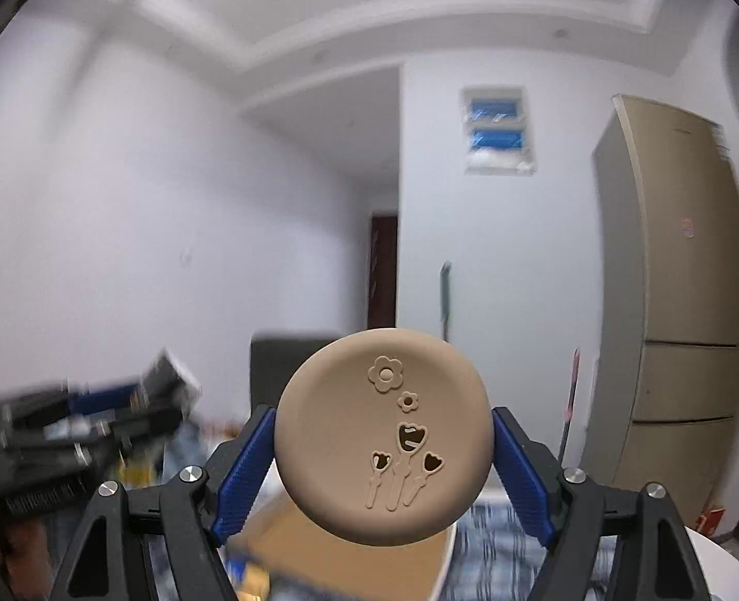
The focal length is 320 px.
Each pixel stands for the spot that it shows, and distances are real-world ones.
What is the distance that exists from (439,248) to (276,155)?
1.84 meters

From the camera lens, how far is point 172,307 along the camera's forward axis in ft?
5.40

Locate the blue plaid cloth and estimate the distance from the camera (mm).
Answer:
(510,574), 243 mm

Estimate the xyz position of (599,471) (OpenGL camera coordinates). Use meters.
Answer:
(0.880, -0.634, -0.842)

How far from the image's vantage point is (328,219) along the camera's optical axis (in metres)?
3.38

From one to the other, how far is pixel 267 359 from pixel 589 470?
140.4 centimetres

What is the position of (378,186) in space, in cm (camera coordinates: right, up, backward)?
(11.6, 151.2, -403.4)

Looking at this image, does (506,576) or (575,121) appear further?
(575,121)

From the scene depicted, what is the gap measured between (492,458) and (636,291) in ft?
3.46

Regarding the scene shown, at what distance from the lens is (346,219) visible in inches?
148.99

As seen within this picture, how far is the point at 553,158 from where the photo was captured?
3.927 feet

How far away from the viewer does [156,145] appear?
1.40 metres

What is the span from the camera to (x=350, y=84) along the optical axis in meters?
1.77

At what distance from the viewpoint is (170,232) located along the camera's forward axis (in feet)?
5.25

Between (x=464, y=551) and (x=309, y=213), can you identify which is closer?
(x=464, y=551)

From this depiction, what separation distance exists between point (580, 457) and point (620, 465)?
52.3cm

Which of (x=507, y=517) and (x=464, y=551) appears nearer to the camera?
(x=464, y=551)

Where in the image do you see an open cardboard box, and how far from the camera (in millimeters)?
[339,558], 288 millimeters

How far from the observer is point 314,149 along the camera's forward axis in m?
2.85
